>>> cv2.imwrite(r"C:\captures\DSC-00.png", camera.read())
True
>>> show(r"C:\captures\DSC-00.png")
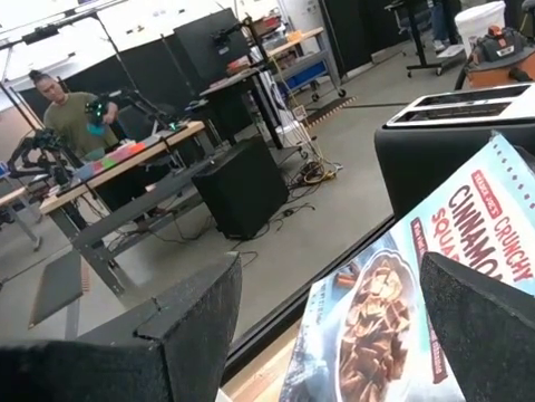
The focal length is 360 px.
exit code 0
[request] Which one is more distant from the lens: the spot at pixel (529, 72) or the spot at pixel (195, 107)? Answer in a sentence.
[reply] It would be the spot at pixel (195, 107).
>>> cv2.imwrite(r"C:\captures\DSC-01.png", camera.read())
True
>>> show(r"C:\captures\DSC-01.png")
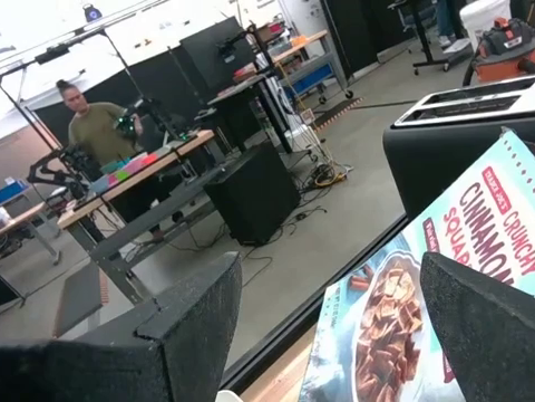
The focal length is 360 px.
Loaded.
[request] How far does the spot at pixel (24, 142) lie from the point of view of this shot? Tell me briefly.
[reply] Somewhere near 4.09 meters.
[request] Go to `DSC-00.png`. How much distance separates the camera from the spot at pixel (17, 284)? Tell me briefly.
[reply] 3.83 meters, roughly.
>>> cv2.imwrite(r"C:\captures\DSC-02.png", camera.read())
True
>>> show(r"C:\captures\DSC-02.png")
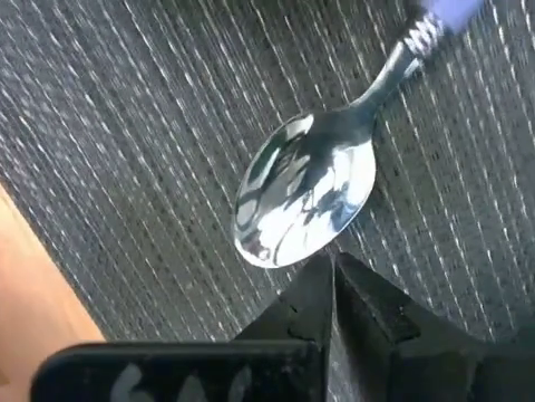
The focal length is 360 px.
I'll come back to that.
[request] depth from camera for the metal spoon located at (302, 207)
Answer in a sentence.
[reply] The depth is 0.11 meters.
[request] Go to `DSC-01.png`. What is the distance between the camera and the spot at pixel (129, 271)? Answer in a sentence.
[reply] It's about 2.85 meters away.
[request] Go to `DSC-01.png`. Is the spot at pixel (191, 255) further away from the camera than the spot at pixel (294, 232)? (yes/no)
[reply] Yes.
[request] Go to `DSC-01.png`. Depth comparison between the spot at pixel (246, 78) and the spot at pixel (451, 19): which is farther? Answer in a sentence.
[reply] That's the spot at pixel (451, 19).
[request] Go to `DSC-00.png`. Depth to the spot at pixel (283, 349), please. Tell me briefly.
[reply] About 0.45 meters.
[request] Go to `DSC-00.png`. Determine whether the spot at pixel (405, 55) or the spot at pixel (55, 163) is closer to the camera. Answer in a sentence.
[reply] The closer one is the spot at pixel (55, 163).
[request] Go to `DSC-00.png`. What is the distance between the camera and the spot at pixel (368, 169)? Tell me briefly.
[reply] Depth: 2.70 meters.
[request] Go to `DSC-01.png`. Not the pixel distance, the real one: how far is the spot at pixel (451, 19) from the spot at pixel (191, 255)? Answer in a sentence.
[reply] My estimate is 3.56 meters.
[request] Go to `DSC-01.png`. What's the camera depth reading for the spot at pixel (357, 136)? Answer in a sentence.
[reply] The depth is 3.49 meters.
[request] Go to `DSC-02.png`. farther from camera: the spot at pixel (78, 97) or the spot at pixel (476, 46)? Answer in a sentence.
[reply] The spot at pixel (78, 97) is further.
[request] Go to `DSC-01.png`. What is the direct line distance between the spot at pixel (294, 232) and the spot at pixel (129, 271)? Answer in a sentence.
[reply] It's about 1.33 meters.
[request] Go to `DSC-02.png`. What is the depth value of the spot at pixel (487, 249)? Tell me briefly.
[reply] About 0.11 meters.
